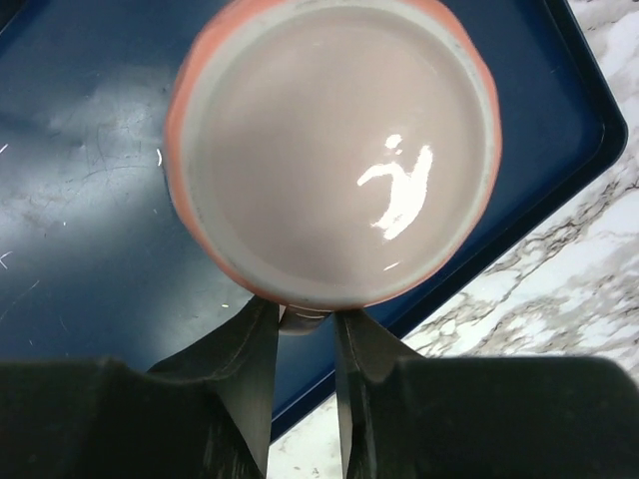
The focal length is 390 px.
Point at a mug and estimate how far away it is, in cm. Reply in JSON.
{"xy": [333, 129], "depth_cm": 9.0}
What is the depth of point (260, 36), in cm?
8.1
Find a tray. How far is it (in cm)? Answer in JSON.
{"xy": [105, 274], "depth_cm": 18.2}
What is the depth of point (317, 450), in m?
0.252
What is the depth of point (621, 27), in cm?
17.2
